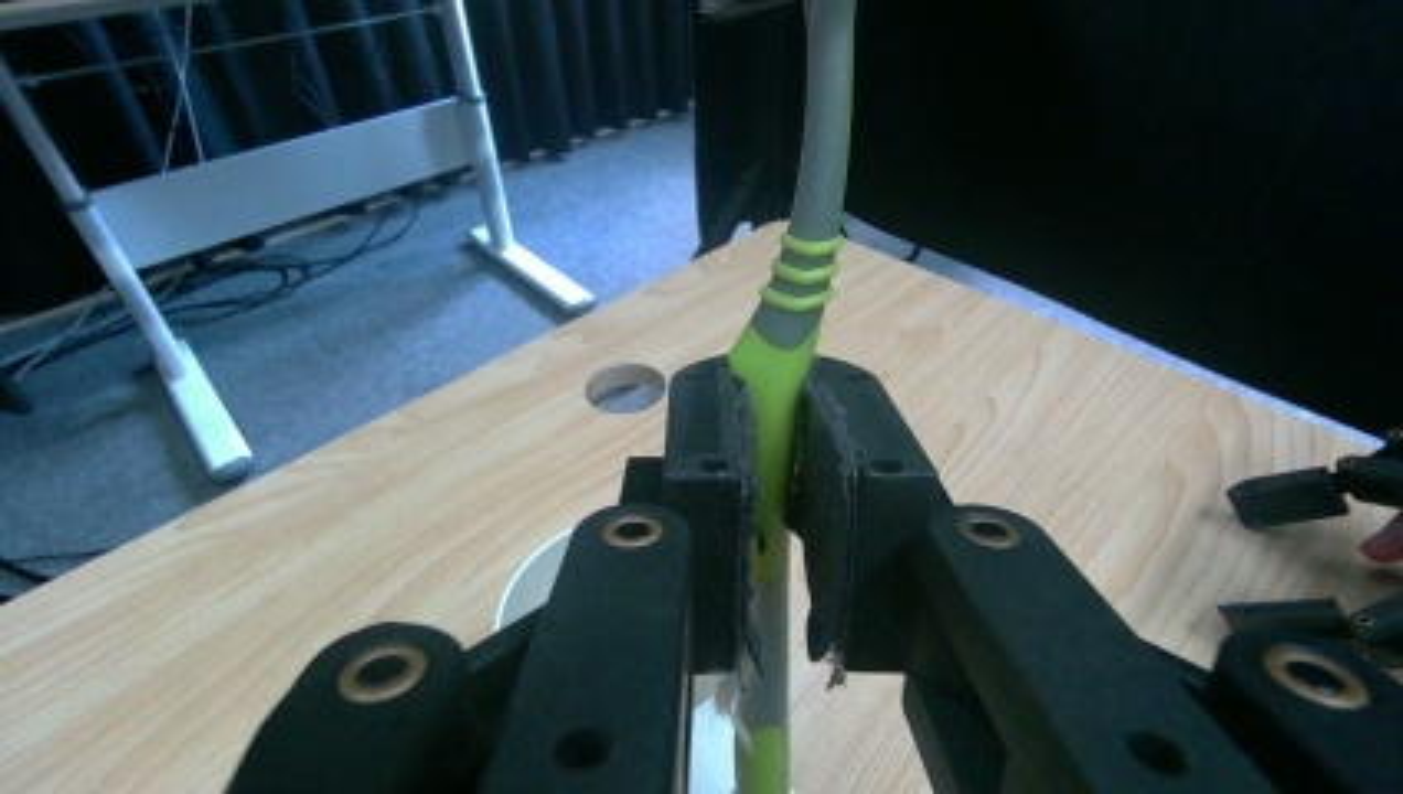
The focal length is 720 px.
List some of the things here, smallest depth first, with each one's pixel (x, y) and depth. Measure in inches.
black curtain: [1212, 183], 26.7 in
white metal stand: [130, 226], 49.3 in
black curtain: [140, 94], 55.7 in

